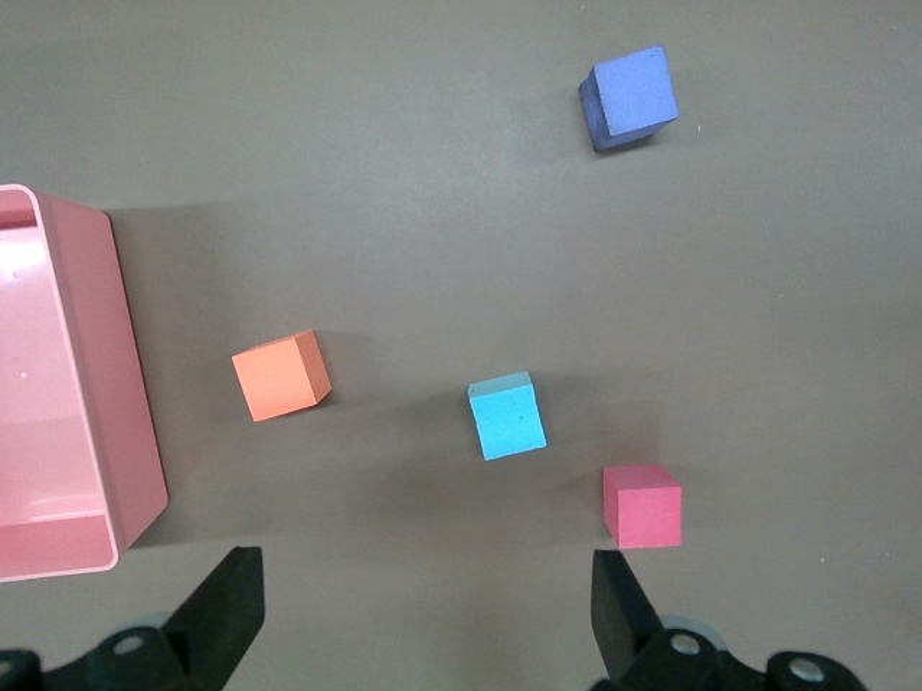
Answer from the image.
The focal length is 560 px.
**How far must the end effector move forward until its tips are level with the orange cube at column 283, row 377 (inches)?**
12.9

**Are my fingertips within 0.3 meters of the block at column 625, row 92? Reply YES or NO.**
NO.

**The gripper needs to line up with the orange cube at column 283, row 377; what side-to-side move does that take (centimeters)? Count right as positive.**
-15.1

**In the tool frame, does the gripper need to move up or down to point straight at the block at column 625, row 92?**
up

